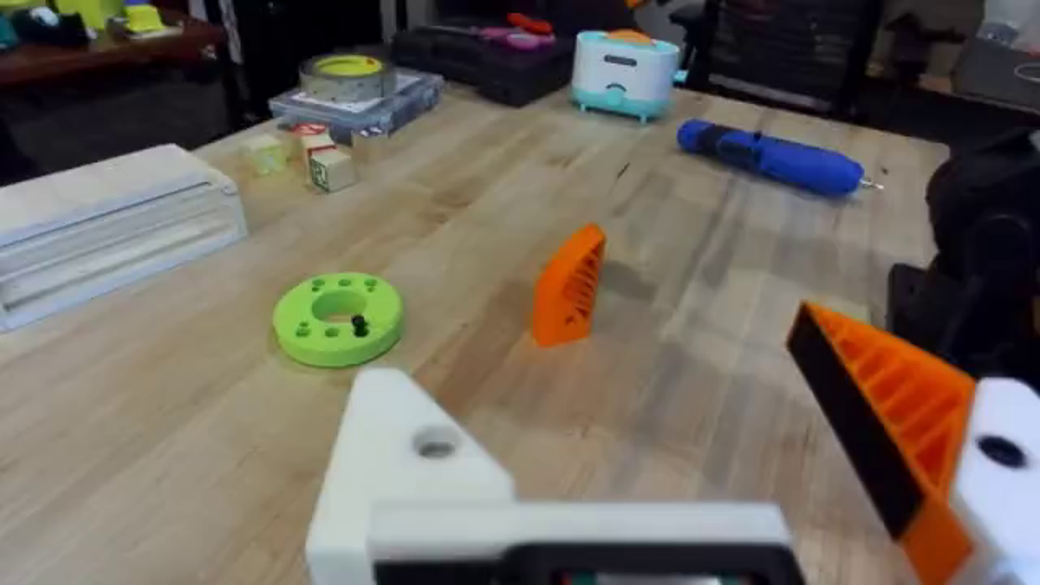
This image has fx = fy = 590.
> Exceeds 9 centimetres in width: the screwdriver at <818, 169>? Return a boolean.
False
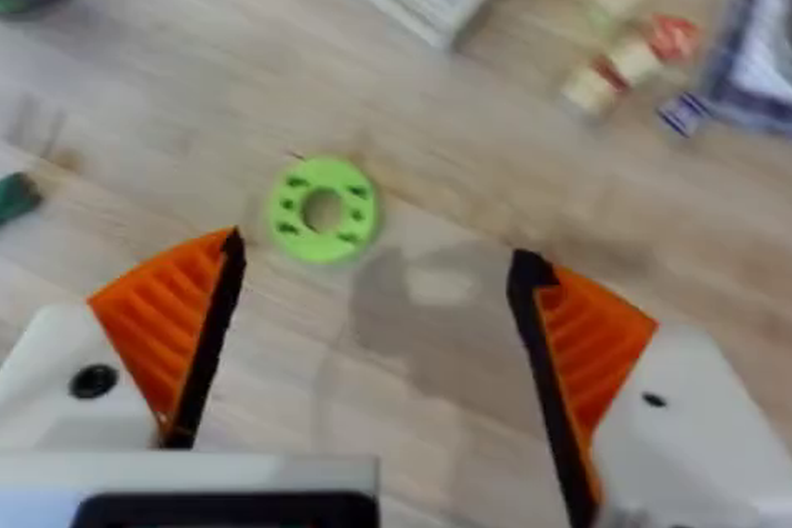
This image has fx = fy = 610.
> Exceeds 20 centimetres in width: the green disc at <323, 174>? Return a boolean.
False
